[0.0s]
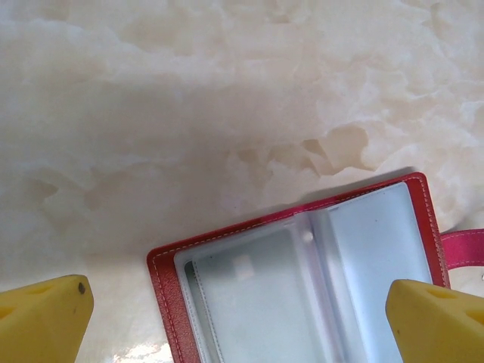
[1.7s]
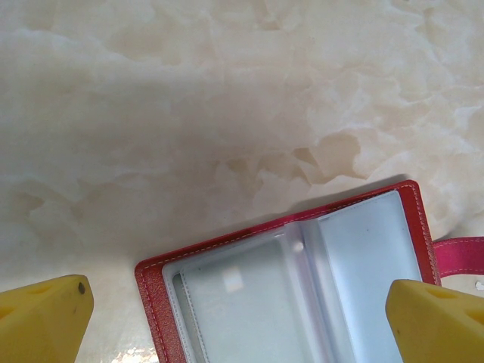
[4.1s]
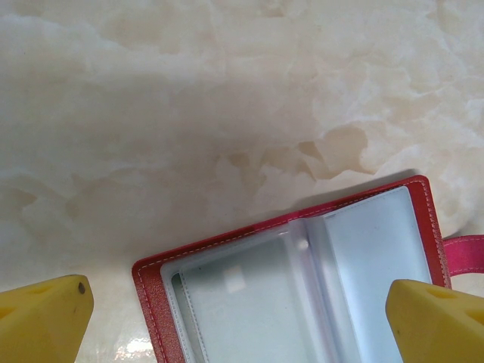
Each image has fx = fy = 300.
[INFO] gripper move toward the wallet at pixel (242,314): Right 0.002 m, down 0.047 m and forward 0.032 m
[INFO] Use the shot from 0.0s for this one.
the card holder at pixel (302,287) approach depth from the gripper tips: 0.047 m
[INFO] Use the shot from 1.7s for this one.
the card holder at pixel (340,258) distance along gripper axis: 0.055 m
